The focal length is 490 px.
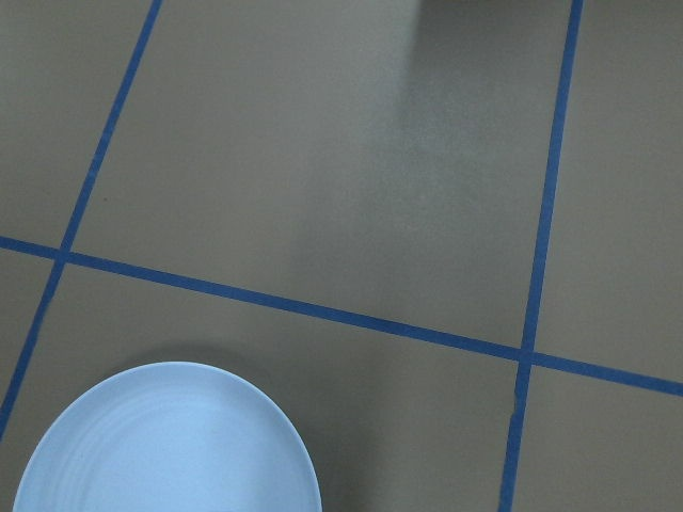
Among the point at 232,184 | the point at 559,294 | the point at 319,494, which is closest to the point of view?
the point at 319,494

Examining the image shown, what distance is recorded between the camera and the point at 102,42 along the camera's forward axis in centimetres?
48.4

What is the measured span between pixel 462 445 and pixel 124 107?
0.423m

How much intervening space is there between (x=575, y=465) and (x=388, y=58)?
1.250ft

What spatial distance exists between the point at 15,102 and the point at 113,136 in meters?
0.109

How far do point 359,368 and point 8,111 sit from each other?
412mm

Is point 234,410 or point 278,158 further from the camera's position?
point 278,158

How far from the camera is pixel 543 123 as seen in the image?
440 millimetres

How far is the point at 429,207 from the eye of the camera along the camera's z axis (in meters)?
0.427

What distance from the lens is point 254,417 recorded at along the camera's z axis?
384 millimetres

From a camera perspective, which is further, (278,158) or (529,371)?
(278,158)

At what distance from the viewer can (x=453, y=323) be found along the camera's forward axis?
15.88 inches

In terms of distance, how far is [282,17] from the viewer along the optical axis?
1.575ft

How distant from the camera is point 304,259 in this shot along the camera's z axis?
423 millimetres

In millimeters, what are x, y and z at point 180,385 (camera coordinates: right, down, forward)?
(-128, 104, 391)

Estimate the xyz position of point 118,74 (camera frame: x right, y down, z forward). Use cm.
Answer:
(-21.6, -17.4, 47.5)

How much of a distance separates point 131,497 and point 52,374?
0.121m

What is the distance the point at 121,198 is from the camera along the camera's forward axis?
1.458 ft

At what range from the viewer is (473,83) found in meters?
0.453

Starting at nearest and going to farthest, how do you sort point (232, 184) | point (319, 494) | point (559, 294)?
1. point (319, 494)
2. point (559, 294)
3. point (232, 184)

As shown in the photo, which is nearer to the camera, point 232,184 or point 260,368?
point 260,368

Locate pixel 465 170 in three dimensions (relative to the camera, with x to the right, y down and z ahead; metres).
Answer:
(0.108, -0.074, 0.433)

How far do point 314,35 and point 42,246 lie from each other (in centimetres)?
31.6
